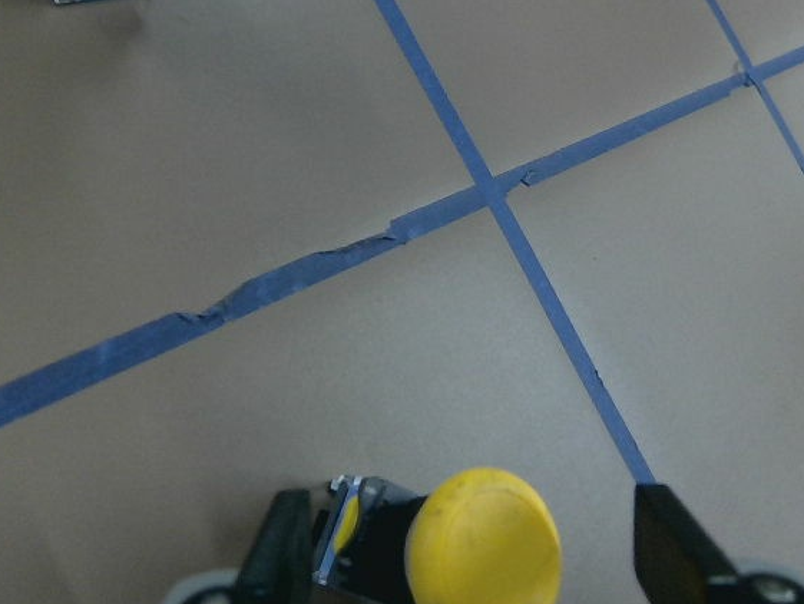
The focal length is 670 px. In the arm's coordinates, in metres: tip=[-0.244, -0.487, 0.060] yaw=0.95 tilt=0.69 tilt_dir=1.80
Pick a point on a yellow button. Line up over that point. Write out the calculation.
Yellow button: at (483, 547)
Spot straight below the gripper: (469, 512)
Offset right in the picture ≈ -0.009 m, ignoring height (the point only appears right of the landing spot because of the viewpoint)
Offset up in the picture ≈ -0.008 m
Picture right, in the arm's axes = (cos(yaw), sin(yaw)) = (cos(0.95), sin(0.95)) = (0.582, 0.813)
Picture up, in the arm's axes = (-sin(yaw), cos(yaw)) = (-0.813, 0.582)
Move = offset right * picture right + offset up * picture up = -0.009 * (0.582, 0.813) + (-0.008) * (-0.813, 0.582) = (0.001, -0.012) m
Goal = tip + move = (-0.244, -0.487) + (0.001, -0.012) = (-0.243, -0.499) m
Distance to move = sqrt(0.001^2 + (-0.012)^2) = 0.012 m
Lined up before the move (within 0.02 m)? 0.012 < 0.02, so yes
